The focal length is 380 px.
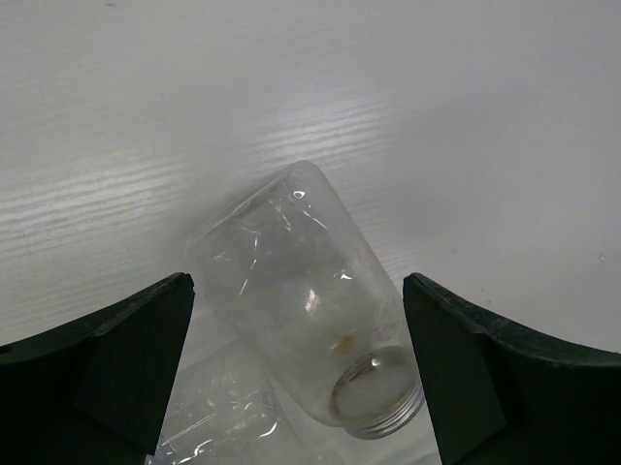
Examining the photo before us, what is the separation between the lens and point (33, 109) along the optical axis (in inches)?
7.13

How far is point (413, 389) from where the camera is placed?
0.598ft

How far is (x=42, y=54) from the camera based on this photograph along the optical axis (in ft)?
0.59

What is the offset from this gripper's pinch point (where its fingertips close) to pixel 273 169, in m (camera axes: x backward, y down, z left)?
(-0.059, -0.054, 0.016)

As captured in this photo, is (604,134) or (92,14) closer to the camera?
(92,14)

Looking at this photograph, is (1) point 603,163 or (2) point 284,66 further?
(1) point 603,163

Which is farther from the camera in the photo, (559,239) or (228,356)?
(559,239)

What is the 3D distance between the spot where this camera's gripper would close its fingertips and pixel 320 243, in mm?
71

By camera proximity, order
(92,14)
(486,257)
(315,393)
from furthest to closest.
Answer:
(486,257), (315,393), (92,14)

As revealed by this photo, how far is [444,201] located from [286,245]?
101mm

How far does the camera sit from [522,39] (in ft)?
0.76

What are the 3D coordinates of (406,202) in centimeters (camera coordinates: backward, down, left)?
(-22.7, -2.1, -5.5)

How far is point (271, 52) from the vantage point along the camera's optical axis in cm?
20.1

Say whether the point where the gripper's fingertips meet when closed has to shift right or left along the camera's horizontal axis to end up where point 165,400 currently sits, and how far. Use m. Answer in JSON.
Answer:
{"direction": "left", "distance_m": 0.043}

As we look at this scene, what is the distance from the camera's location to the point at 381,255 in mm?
228

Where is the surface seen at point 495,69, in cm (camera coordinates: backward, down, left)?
(-22.9, -10.3, -11.1)

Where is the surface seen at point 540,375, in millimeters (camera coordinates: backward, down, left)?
(-61, 22, -37)

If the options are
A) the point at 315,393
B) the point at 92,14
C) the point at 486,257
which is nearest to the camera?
the point at 92,14

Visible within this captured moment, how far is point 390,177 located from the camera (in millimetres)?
223

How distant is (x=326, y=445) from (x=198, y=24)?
0.823ft

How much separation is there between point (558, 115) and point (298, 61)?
17.1 cm

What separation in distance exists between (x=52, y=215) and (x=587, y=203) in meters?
0.32

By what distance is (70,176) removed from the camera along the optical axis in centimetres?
18.8

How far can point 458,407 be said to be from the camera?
9.7cm

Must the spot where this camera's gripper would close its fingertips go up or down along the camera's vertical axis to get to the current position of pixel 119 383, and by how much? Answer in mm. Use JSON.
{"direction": "down", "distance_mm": 21}

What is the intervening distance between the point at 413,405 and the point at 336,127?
5.89 inches

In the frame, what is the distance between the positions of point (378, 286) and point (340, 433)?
0.10m
